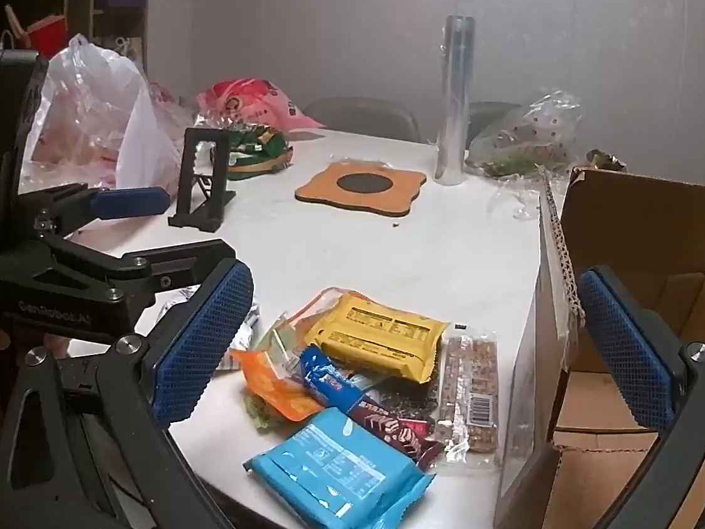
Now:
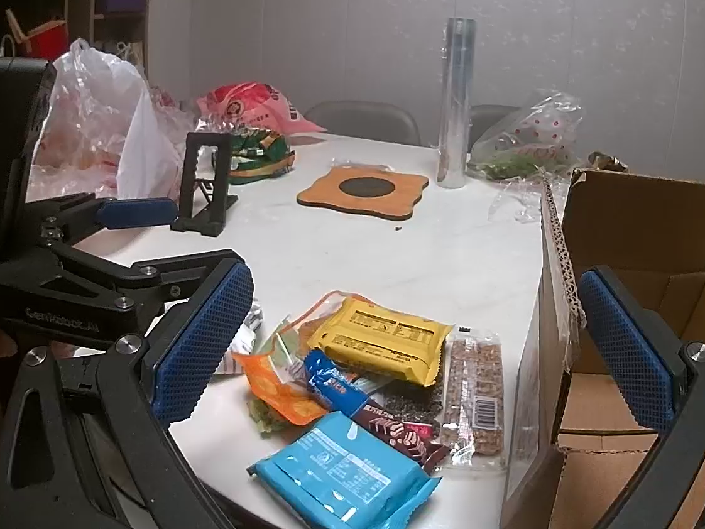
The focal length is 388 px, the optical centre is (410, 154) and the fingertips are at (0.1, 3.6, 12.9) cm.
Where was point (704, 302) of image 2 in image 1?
[701, 303]
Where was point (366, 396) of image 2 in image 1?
[361, 393]
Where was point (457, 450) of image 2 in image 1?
[452, 447]
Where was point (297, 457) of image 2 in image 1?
[293, 453]
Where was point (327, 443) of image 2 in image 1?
[323, 439]
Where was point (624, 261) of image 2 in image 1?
[623, 261]
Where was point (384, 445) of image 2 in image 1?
[379, 442]
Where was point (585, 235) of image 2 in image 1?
[584, 234]
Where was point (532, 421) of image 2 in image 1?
[527, 419]
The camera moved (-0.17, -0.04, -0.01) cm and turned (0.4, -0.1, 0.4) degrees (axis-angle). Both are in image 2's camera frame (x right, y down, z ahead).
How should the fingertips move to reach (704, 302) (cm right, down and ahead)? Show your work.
In image 1: (701, 303)
Lens distortion: too large to triangulate
Depth by eye: about 21.2 cm
Right of the camera: about 22.0 cm
Down from the camera: about 11.1 cm
Offset = (right, down, depth) - fingertips = (22.0, 11.1, 21.2) - (0.1, 3.6, 12.9) = (21.9, 7.5, 8.3) cm
Between the fingers? no
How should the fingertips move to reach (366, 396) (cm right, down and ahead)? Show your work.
In image 1: (361, 393)
Lens distortion: too large to triangulate
Depth by eye: about 21.4 cm
Right of the camera: about -2.9 cm
Down from the camera: about 15.7 cm
Offset = (right, down, depth) - fingertips = (-2.9, 15.7, 21.4) - (0.1, 3.6, 12.9) = (-3.0, 12.1, 8.5) cm
Between the fingers? no
